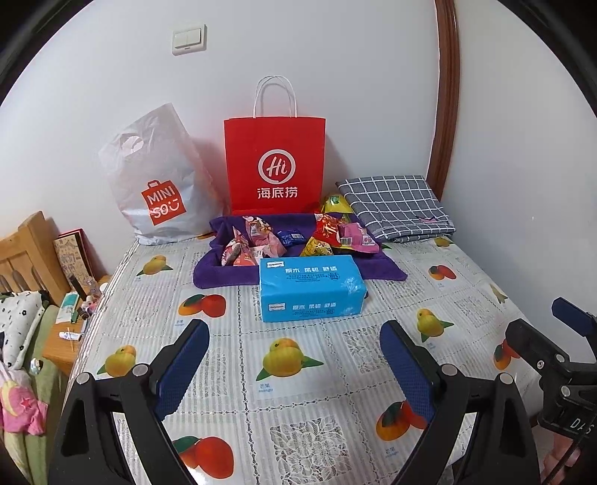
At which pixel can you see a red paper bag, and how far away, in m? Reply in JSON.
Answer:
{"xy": [274, 164], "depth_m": 0.484}

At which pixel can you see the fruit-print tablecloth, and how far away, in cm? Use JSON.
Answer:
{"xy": [299, 403], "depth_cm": 23.0}

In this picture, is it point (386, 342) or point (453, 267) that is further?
point (453, 267)

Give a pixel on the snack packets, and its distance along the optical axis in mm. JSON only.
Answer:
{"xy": [299, 237], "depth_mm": 501}

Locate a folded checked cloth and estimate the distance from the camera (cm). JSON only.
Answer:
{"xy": [396, 207], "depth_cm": 60.0}

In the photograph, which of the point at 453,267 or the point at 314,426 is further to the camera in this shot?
the point at 453,267

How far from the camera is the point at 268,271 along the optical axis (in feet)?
1.114

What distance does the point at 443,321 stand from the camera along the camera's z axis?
0.328 m

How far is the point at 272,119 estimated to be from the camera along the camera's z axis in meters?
0.423

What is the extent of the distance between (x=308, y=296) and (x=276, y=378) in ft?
0.393

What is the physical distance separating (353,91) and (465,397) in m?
0.696

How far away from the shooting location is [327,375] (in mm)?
261

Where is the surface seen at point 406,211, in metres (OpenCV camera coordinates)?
(0.325, -0.139, 0.598)

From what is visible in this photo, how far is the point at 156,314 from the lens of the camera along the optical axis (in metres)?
0.326

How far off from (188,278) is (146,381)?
0.372 metres

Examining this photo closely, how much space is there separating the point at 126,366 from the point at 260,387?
200 millimetres

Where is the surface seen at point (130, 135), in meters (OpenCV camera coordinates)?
(-0.316, -0.238, 0.309)

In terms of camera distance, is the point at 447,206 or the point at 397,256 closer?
the point at 397,256

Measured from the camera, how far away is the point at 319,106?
51.8cm

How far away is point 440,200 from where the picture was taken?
0.711 metres

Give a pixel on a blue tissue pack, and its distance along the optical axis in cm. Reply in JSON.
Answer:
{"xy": [310, 287], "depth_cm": 31.5}

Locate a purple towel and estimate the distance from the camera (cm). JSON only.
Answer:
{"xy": [224, 276], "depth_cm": 38.2}

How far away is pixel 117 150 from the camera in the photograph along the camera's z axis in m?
0.328
